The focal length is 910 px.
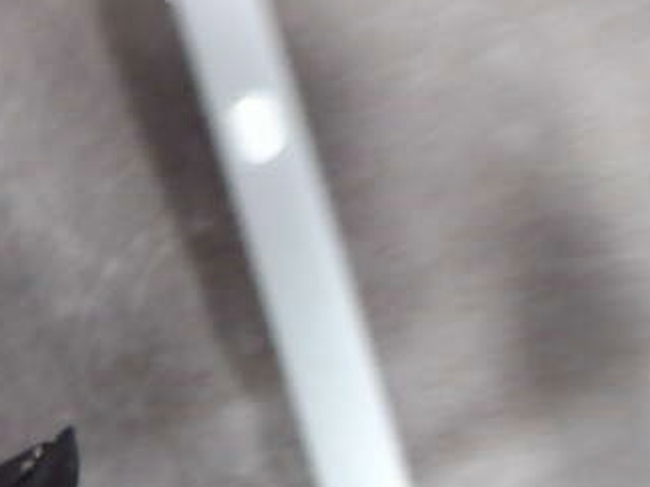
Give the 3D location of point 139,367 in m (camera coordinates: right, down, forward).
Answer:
(-0.041, 0.028, 0.208)

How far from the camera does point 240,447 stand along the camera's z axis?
0.204 meters

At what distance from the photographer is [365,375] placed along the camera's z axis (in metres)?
0.201

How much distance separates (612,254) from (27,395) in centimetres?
14.1

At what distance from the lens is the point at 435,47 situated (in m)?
0.234

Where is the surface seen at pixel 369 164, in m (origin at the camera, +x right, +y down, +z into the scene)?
(0.011, -0.020, 0.224)

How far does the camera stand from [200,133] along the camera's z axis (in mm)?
223

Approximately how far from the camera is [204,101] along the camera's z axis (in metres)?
0.224

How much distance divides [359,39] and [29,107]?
0.081m

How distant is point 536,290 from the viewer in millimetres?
218

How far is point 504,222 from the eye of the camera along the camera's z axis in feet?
0.730

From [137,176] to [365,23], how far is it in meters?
0.069

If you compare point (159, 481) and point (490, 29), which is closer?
point (159, 481)

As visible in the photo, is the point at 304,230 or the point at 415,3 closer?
the point at 304,230

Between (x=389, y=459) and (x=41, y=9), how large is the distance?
136mm

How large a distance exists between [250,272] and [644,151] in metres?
0.105

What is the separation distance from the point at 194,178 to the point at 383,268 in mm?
50

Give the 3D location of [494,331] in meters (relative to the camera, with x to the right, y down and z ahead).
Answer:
(0.040, 0.021, 0.215)

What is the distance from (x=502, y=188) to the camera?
0.738 ft

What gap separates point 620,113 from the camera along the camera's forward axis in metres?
0.232
